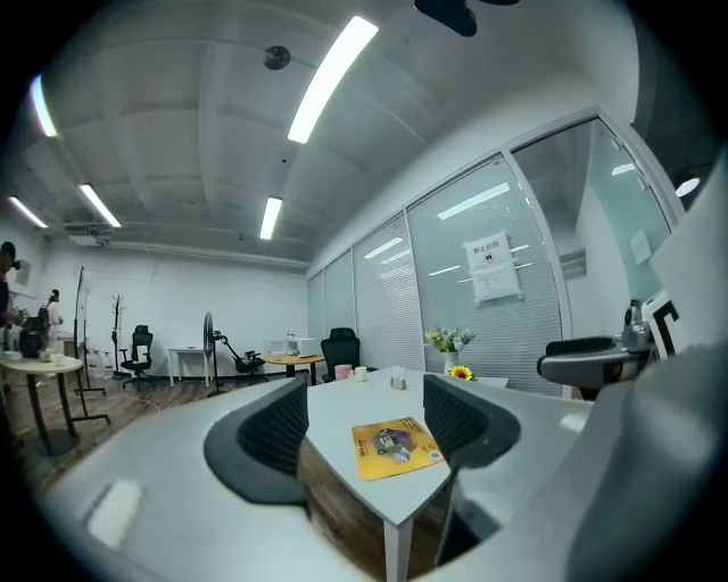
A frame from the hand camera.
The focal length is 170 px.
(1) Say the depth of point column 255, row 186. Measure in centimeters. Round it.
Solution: The distance from the camera to point column 255, row 186 is 247 cm.
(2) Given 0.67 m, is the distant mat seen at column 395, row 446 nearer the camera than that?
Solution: Yes.
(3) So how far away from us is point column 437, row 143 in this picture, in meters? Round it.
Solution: The range from the camera to point column 437, row 143 is 1.37 m.
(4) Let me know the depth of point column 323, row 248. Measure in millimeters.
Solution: The depth of point column 323, row 248 is 3403 mm.
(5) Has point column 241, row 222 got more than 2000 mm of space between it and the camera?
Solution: Yes.
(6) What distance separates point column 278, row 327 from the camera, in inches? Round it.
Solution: Point column 278, row 327 appears at a camera distance of 145 in.
